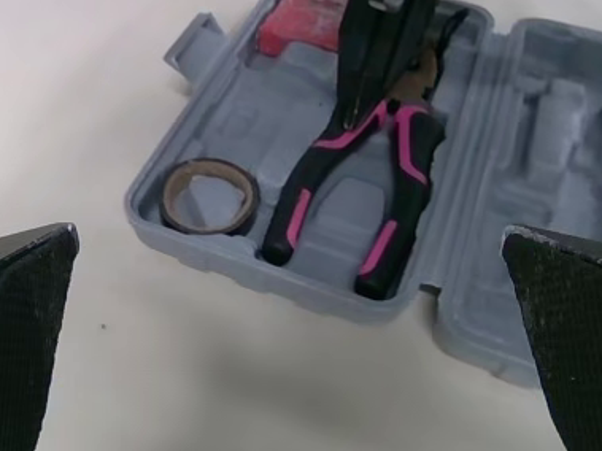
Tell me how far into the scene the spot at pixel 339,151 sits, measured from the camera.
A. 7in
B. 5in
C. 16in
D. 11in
D
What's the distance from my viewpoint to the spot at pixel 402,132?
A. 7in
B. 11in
B
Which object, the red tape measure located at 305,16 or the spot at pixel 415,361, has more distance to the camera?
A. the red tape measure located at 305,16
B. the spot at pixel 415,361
A
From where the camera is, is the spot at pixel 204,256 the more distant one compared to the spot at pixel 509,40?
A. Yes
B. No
B
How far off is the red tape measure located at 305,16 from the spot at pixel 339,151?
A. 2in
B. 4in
B
